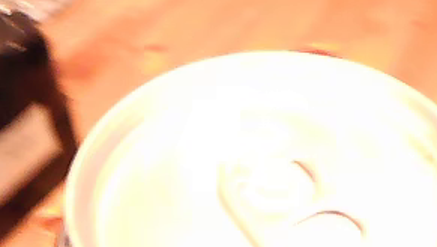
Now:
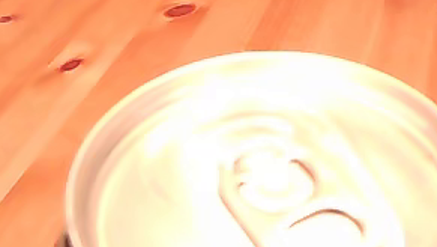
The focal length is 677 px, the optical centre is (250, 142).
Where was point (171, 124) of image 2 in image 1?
moved
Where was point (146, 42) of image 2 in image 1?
hidden
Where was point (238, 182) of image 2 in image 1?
moved
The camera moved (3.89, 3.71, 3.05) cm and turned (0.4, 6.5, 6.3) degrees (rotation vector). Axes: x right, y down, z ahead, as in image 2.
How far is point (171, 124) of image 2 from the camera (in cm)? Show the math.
In image 1: it moved, so can't triangulate
Depth by eye ≈ 9.9 cm
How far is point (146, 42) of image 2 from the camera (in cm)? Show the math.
In image 1: hidden, so can't triangulate
Depth by eye ≈ 54.6 cm
